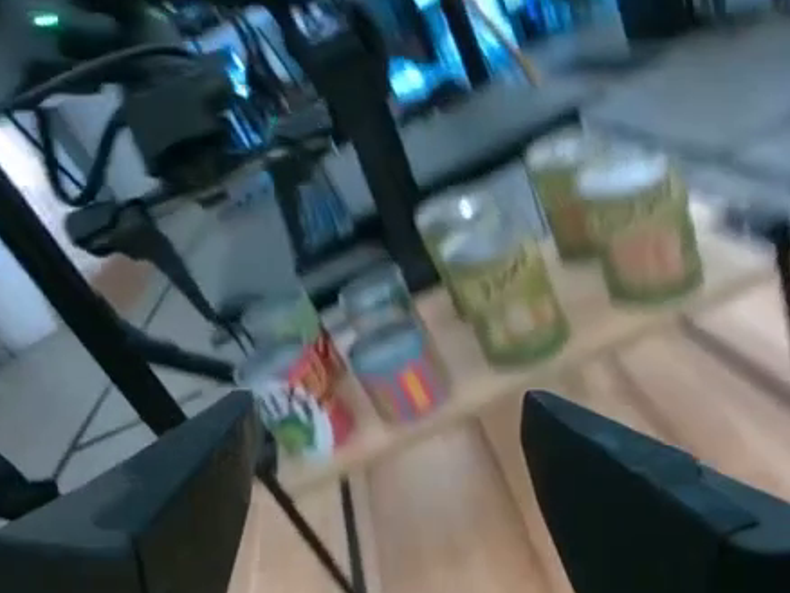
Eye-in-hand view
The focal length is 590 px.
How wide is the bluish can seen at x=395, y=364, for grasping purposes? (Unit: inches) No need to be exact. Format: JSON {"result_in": 2}
